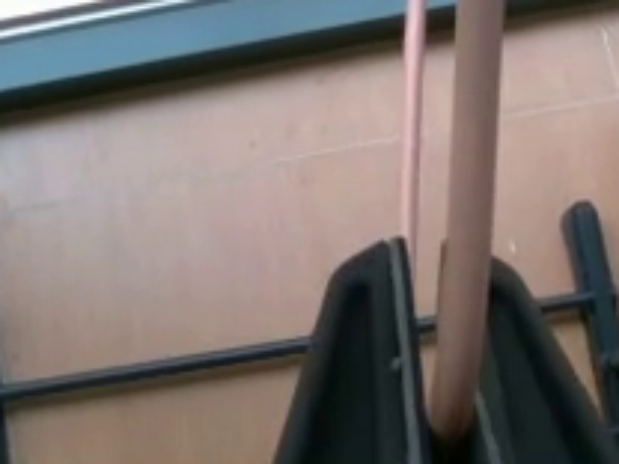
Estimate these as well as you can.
Query: I'd like the distance from the camera to pixel 177,132. Tell me briefly.
Result: Close to 1.24 m.
Query: Checking: how far is pixel 534,218 from my camera right now? Tell me briefly.
Result: Roughly 1.19 m from the viewpoint.
Query: Does pixel 528,52 sit beyond the 0.7 m mark from the camera? (Y/N)
Result: Y
